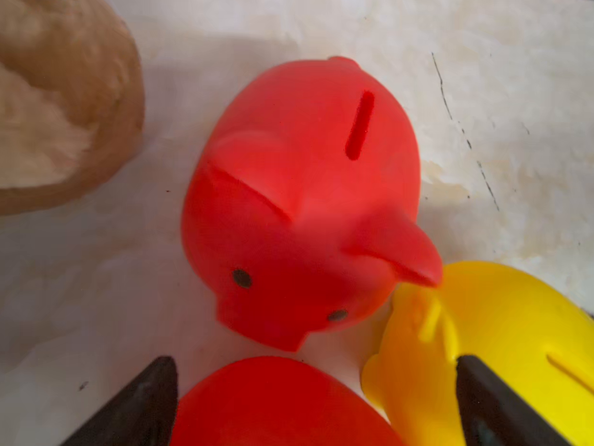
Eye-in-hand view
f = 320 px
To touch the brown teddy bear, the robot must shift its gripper 7.2 cm to the left, 7.3 cm up and 1.2 cm forward.
